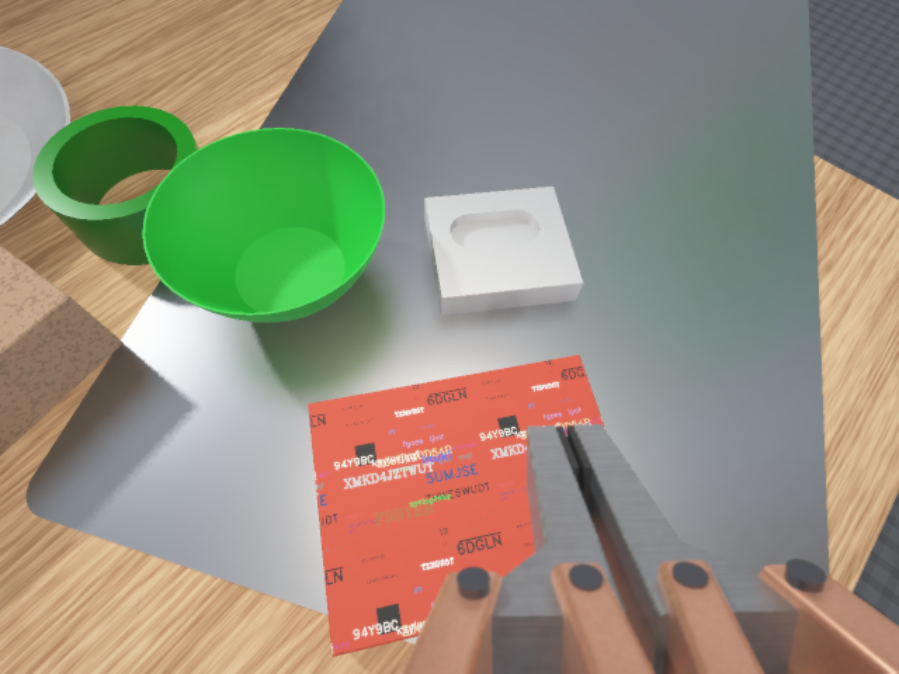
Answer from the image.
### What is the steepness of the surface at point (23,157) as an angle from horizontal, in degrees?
1

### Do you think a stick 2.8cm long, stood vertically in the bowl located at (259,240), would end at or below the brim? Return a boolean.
true

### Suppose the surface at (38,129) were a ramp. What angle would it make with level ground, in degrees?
30

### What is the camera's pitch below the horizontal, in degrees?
63

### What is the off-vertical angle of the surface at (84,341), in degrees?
0

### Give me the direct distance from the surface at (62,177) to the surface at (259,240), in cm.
12.7

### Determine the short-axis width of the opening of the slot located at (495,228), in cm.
2.9

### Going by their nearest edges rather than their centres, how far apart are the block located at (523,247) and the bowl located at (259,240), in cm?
4.2

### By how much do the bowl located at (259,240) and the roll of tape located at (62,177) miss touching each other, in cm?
0.9

